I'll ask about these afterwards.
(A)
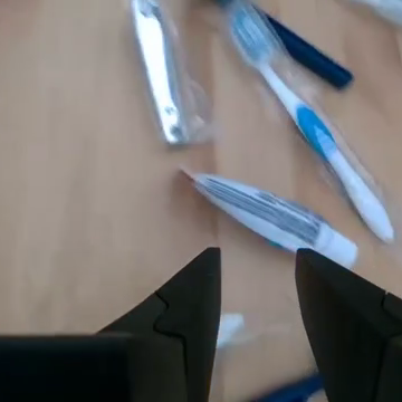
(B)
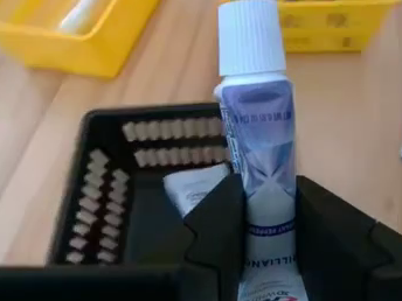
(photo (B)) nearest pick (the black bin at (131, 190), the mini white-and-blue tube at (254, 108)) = mini white-and-blue tube
